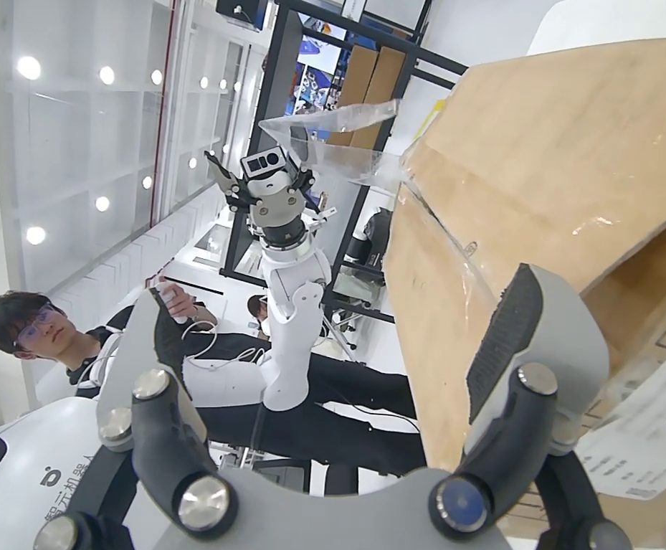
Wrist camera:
Question: I'd like the distance from the camera to pixel (527,400). No need to be exact.
Answer: The camera is 7 cm from pixel (527,400).

Question: Which of pixel (515,330) and pixel (231,185) is at the front, depth-wise?
Answer: Pixel (515,330) is closer.

Question: how about pixel (654,488), is it farther than 30 cm from the camera
Answer: no

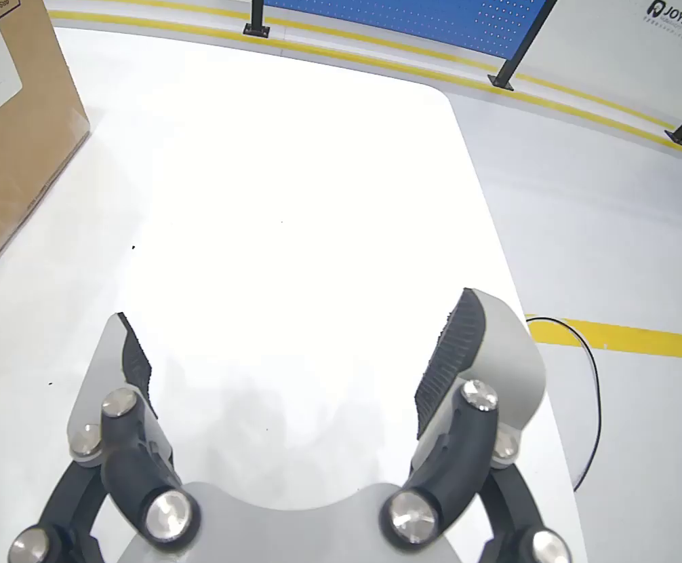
Question: I'd like the distance from the camera to pixel (86,267). No need to be exact.
Answer: The camera is 20 cm from pixel (86,267).

Question: Which of pixel (241,416) and pixel (137,221) is at the front, depth-wise?
Answer: Pixel (241,416) is closer.

Question: how about pixel (568,169), is it farther than 300 cm from the camera
Answer: no

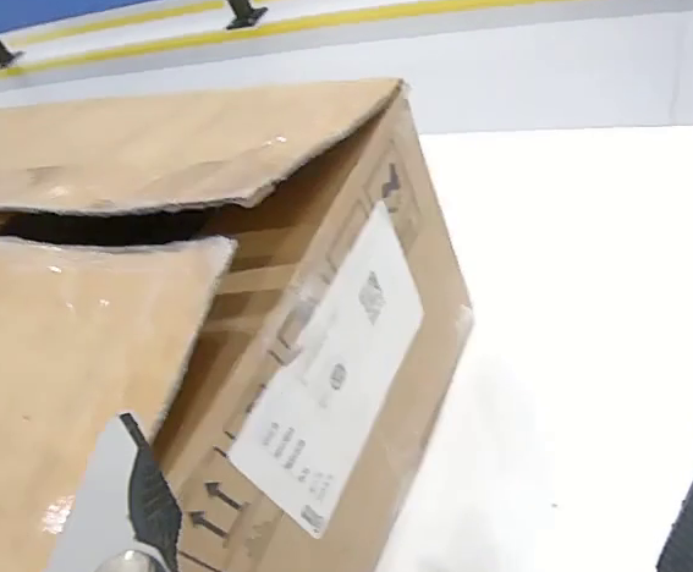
Question: I'd like the distance from the camera to pixel (491,71). No need to be exact.
Answer: The camera is 176 cm from pixel (491,71).

Question: Which of pixel (69,353) and pixel (166,26) is at the front, depth-wise?
Answer: Pixel (69,353) is closer.

Question: how about pixel (20,276), is it farther than 50 cm from the camera
Answer: no

